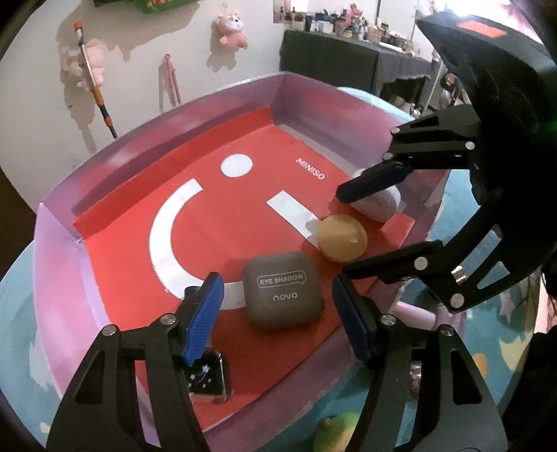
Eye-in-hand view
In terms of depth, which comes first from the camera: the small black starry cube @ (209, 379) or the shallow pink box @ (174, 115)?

Should be the small black starry cube.

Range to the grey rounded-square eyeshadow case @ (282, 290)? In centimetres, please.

Somewhere near 12.4 centimetres.

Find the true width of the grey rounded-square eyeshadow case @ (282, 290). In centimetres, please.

Close to 4.7 centimetres.

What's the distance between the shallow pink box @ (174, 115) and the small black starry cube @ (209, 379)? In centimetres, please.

It comes to 21.4 centimetres.

